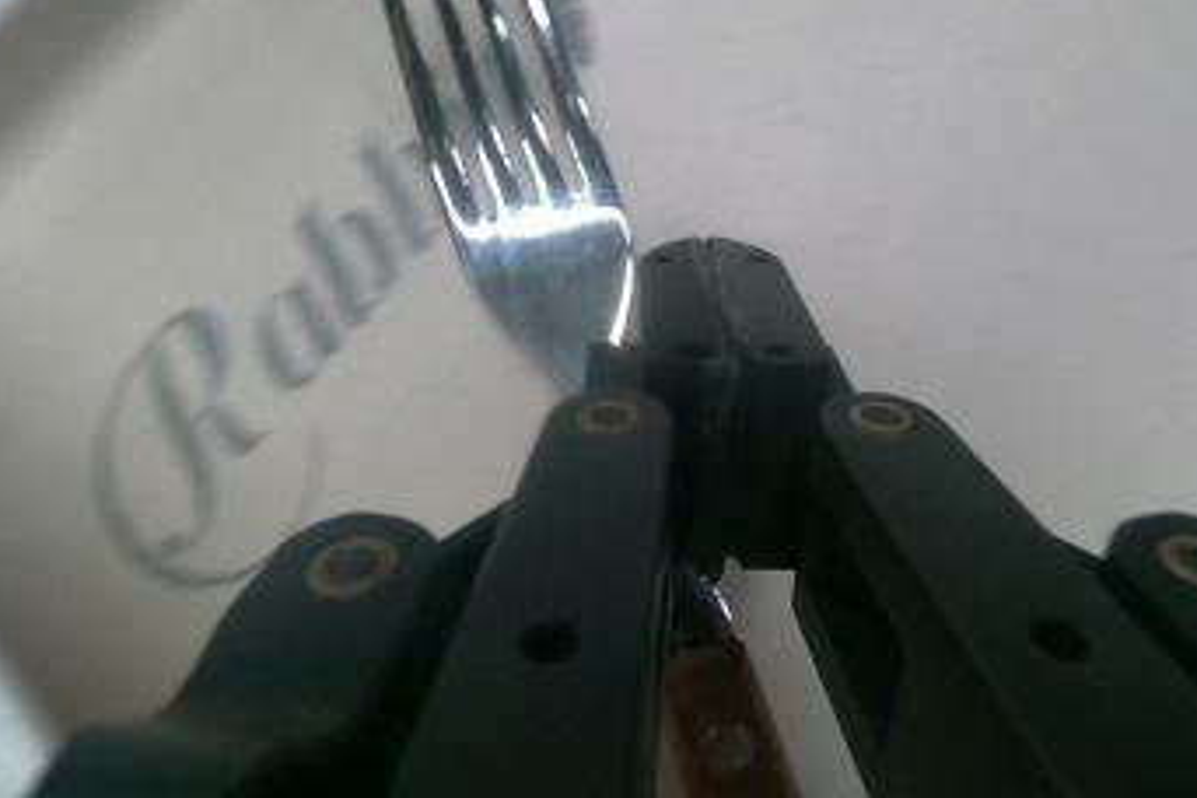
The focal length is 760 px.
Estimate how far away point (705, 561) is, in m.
0.09
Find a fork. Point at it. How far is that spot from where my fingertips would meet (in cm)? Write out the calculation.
Where the fingertips would meet: pixel (684, 345), depth ≈ 10.8 cm
Fork: pixel (540, 229), depth ≈ 11.1 cm
Forward = object depth − fingertip depth = 11.1 − 10.8 = 0.3 cm
Right of the fingertips ≈ -2.1 cm
Down from the fingertips ≈ -1.7 cm
Total distance = √(forward² + right² + down²) = √(0.3² + (-2.1)² + (-1.7)²) = 2.7 cm
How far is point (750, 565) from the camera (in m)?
0.09
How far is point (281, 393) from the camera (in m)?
0.11
